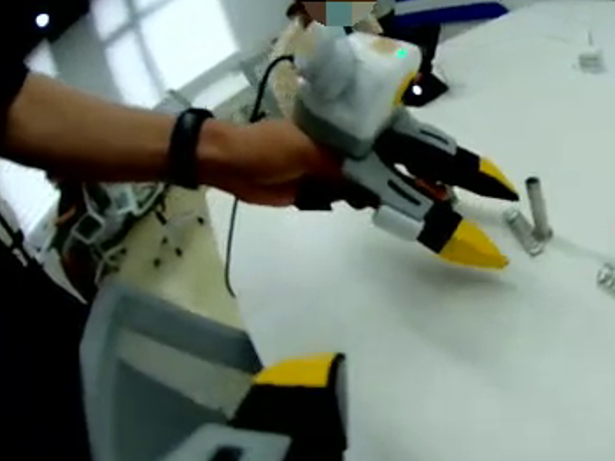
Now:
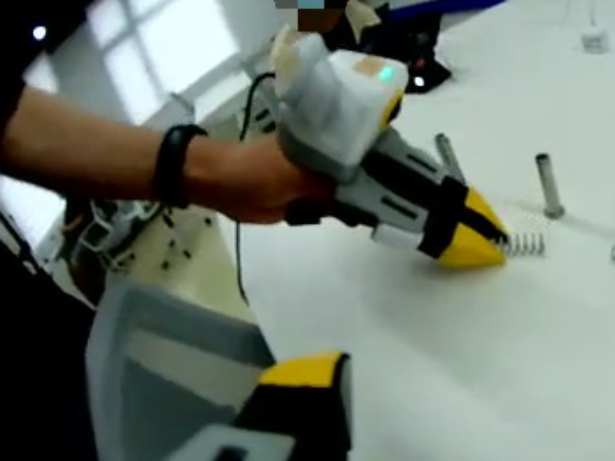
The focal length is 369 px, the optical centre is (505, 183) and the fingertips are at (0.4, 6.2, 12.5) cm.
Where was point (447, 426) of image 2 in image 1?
[440, 434]
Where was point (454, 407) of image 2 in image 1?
[449, 415]
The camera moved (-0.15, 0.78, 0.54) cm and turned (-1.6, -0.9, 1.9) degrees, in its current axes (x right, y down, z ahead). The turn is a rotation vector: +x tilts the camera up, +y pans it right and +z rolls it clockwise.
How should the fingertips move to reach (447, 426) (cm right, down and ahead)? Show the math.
Match in image 1: (440, 434)
Lens distortion: too large to triangulate
Estimated depth ≈ 18.3 cm
Right of the camera ≈ -3.4 cm
Down from the camera ≈ 14.5 cm
From the fingertips = (right, down, depth) - fingertips = (-3.4, 14.5, 18.3) - (0.4, 6.2, 12.5) = (-3.8, 8.3, 5.8) cm
Between the fingers? no
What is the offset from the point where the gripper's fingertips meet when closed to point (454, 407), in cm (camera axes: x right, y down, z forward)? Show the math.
Match in image 1: (449, 415)
Lens distortion: too large to triangulate
Estimated depth ≈ 19.3 cm
Right of the camera ≈ -3.1 cm
Down from the camera ≈ 13.6 cm
From the fingertips = (right, down, depth) - fingertips = (-3.1, 13.6, 19.3) - (0.4, 6.2, 12.5) = (-3.5, 7.4, 6.8) cm
Between the fingers? no
